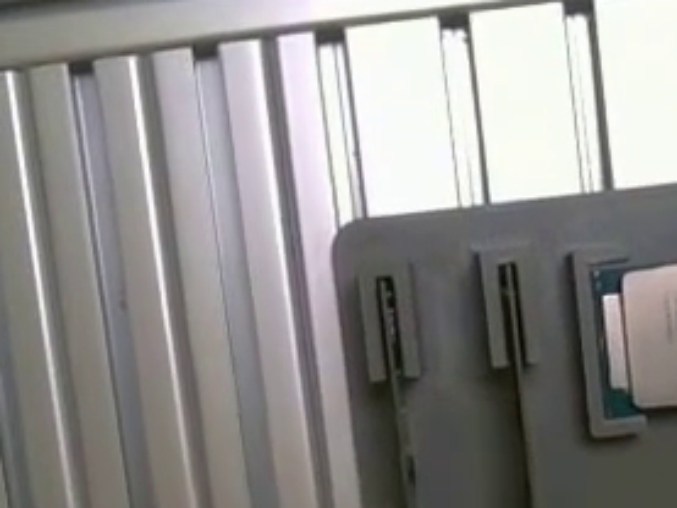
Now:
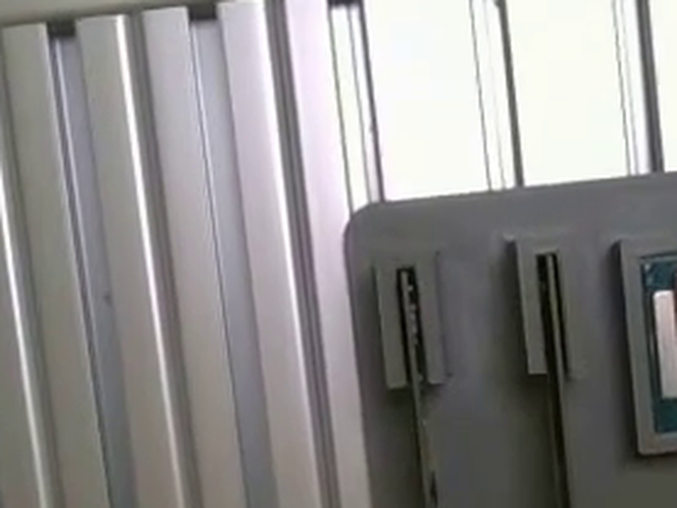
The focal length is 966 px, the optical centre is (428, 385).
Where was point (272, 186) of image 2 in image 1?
[268, 205]
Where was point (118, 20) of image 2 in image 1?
[131, 60]
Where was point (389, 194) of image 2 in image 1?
[371, 211]
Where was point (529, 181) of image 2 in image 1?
[494, 199]
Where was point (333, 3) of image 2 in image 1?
[321, 43]
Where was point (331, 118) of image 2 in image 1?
[319, 145]
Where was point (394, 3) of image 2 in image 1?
[374, 43]
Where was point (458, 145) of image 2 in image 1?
[431, 167]
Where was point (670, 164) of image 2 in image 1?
[619, 183]
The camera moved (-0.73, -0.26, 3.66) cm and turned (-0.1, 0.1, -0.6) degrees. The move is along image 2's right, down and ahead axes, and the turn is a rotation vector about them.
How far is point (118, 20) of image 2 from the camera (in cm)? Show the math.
Match in image 1: (131, 60)
Lens distortion: small
With the camera's turn undone = (131, 60) rotated by (0.1, -0.1, 0.6) degrees = (132, 55)
Shift in y = 55 - 20 = 35 px
Pixels from centre = 55 - 385 = -330 px
Depth = (focal length * move down - pixels from centre * move ahead) / shift = (966 * (-0.26) - (-330) * 3.66) / 35 = (-251.16 - (-1207.8)) / 35 = 956.64 / 35 = 27.3 cm
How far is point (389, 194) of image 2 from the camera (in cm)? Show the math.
Match in image 1: (371, 211)
Lens distortion: small
With the camera's turn undone = (371, 211) rotated by (0.1, -0.1, 0.6) degrees = (371, 209)
Shift in x = 371 - 389 = -18 px
Pixels from centre = 371 - 428 = -57 px
Depth = (focal length * move right - pixels from centre * move ahead) / shift = (966 * (-0.73) - (-57) * 3.66) / (-18) = (-705.18 - (-208.62)) / (-18) = -496.56 / (-18) = 27.6 cm
